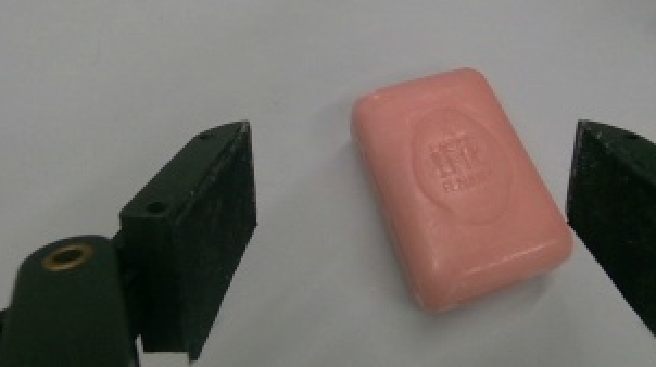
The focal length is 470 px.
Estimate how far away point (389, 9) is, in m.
0.22
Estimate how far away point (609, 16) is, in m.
0.23
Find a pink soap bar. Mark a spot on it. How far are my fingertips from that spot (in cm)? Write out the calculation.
Where the fingertips would meet: at (403, 155), depth ~ 11.4 cm
Pink soap bar: at (478, 231), depth ~ 14.4 cm
Ahead = object depth - fingertip depth = 14.4 - 11.4 = 3.0 cm
Right of the fingertips ~ 2.6 cm
Down from the fingertips ~ 2.5 cm
Straight-line distance = sqrt(ahead**2 + right**2 + down**2) = sqrt(3.0**2 + 2.6**2 + 2.5**2) = 4.7 cm
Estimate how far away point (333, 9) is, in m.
0.22
